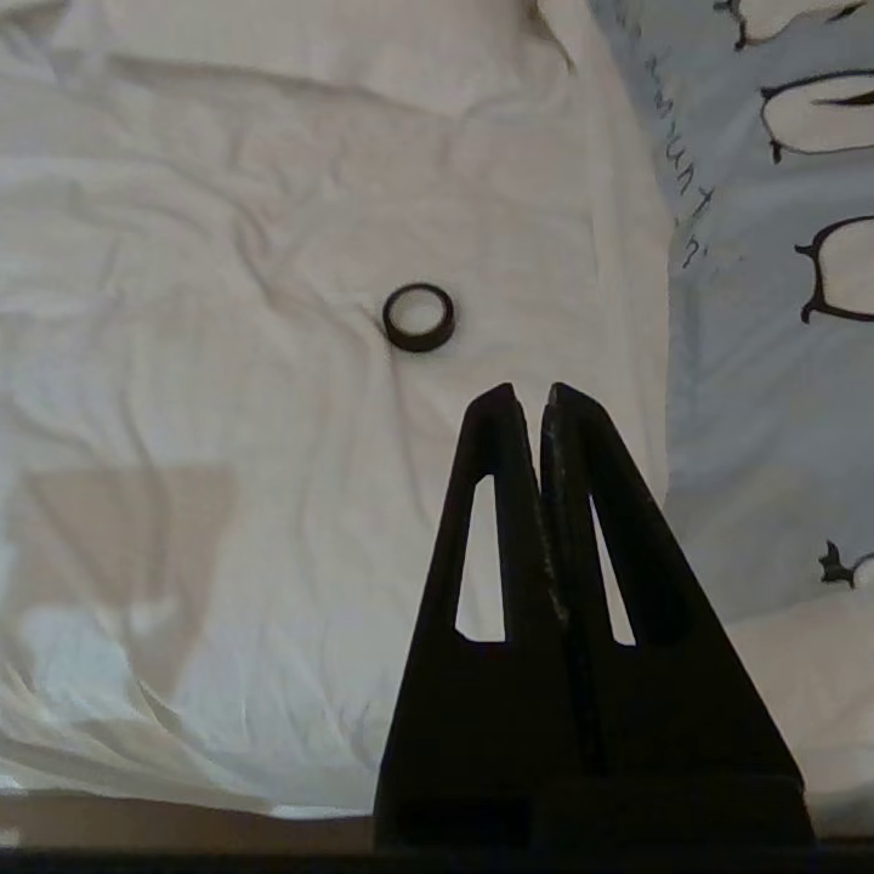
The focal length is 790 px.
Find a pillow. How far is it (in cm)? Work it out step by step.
Location: (427, 52)
Endpoints: (124, 57), (522, 57)
Apparent span = 522 − 124 = 398 px
Actual span ≈ 37.0 cm
Distance = focal length × actual span ÷ apparent span = 790 × 37.0 ÷ 398 = 73.4 cm
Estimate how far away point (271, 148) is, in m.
0.71
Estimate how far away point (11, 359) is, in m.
0.58
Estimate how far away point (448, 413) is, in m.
0.56
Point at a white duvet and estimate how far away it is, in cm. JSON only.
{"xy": [77, 429], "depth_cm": 54.8}
